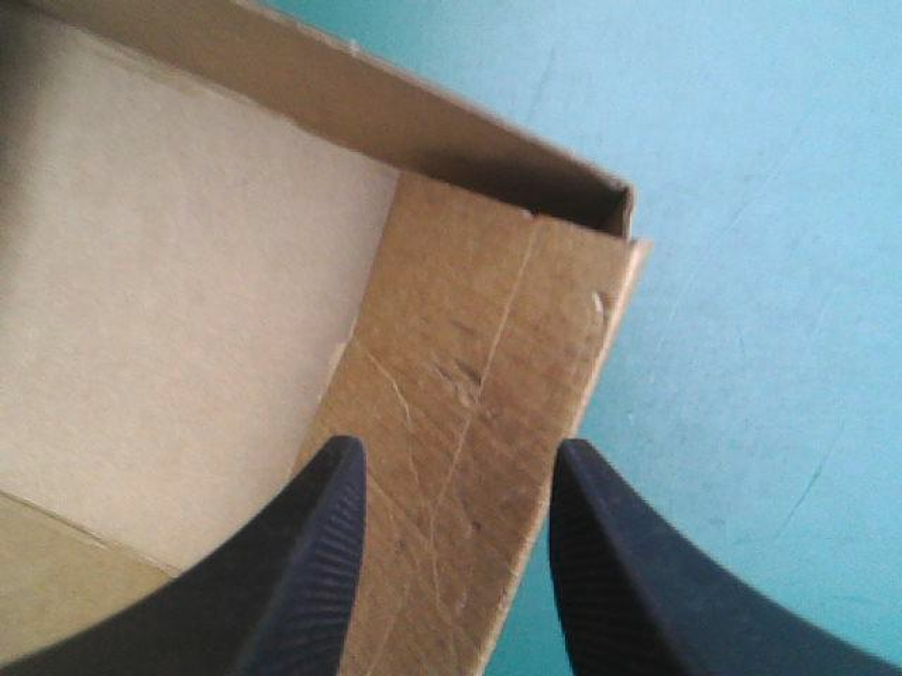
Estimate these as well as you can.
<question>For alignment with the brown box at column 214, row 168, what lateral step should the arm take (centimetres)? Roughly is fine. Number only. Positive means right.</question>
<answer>-9</answer>
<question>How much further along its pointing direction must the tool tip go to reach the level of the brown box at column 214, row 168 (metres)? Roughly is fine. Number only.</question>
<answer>0.16</answer>
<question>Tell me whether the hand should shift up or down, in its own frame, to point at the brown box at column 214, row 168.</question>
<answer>up</answer>
